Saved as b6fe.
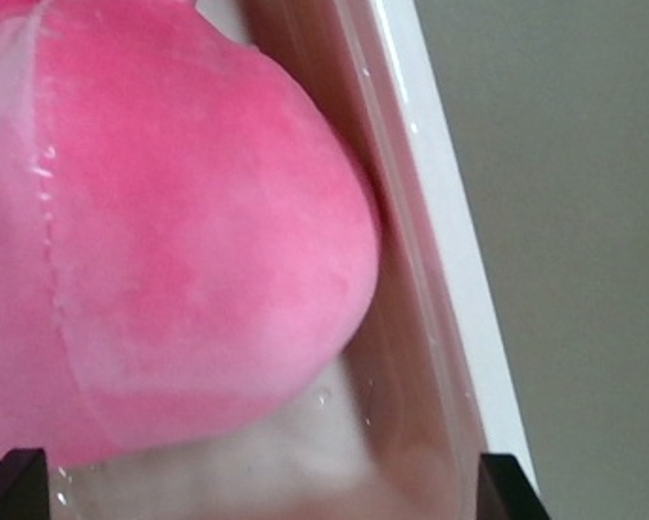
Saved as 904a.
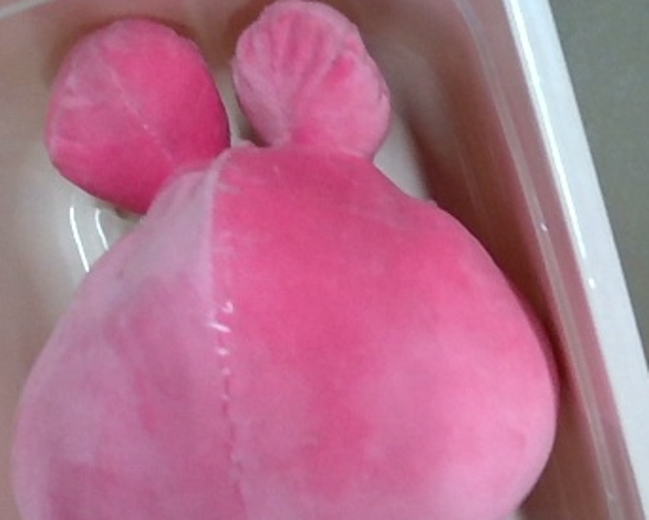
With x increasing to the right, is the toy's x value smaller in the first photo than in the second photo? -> yes
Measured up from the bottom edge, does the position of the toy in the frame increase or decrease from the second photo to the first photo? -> increase
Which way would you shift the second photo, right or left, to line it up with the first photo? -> left
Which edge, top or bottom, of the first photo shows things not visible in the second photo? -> bottom
